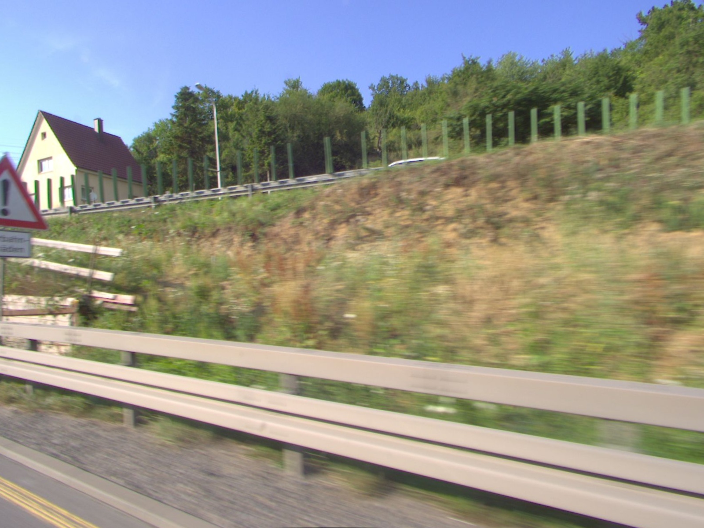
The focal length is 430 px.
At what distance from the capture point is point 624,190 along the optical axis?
9.02 metres

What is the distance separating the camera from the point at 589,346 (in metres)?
4.99

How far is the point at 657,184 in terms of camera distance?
29.5 feet

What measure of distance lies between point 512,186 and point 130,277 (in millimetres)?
8799

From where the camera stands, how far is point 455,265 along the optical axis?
6117mm

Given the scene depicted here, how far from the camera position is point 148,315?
7645mm

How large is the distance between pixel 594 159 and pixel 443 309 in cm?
693

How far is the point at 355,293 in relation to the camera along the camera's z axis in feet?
22.3

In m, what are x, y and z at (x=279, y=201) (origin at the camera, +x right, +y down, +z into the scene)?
(-2.35, -1.93, 13.80)

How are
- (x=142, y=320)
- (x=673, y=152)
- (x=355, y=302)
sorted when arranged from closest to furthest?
(x=355, y=302) < (x=142, y=320) < (x=673, y=152)

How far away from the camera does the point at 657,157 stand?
9784 mm

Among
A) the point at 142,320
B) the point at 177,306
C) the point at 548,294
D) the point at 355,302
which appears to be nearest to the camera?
the point at 548,294

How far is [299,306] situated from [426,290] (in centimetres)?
178

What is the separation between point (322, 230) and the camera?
11.6 metres

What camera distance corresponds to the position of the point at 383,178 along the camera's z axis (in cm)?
1200

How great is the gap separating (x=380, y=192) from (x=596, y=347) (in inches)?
300

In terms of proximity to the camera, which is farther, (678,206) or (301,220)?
(301,220)

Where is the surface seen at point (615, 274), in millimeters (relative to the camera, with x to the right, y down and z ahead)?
(3100, 119, 5289)

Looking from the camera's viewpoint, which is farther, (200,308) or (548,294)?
(200,308)

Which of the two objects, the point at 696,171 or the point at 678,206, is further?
the point at 696,171

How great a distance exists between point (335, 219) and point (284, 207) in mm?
2149

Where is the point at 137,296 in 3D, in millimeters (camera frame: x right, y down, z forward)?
(-4310, 621, 8406)

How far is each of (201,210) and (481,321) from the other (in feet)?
39.6
